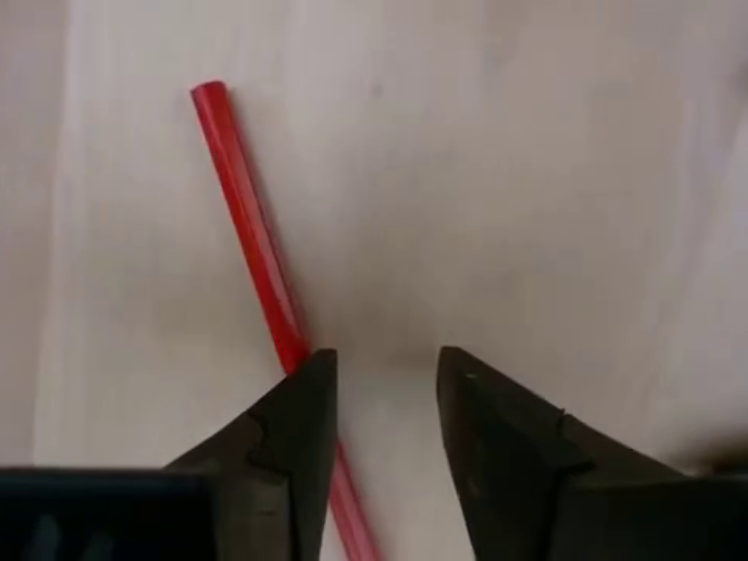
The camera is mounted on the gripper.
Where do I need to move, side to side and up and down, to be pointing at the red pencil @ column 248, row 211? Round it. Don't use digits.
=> Left: three centimetres, up: three centimetres.
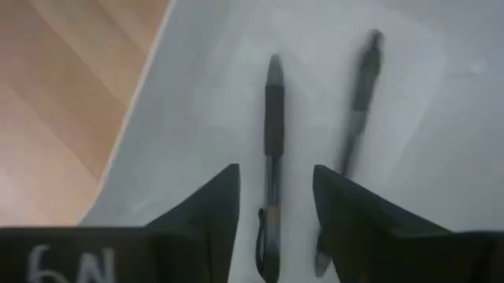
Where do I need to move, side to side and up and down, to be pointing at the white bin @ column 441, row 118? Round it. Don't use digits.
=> Right: nine centimetres, up: two centimetres.
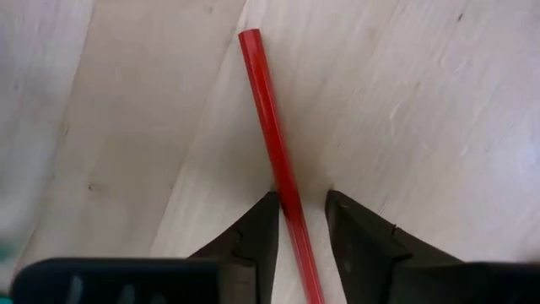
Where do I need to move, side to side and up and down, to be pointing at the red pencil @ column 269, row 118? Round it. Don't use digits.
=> Left: one centimetre, up: four centimetres.
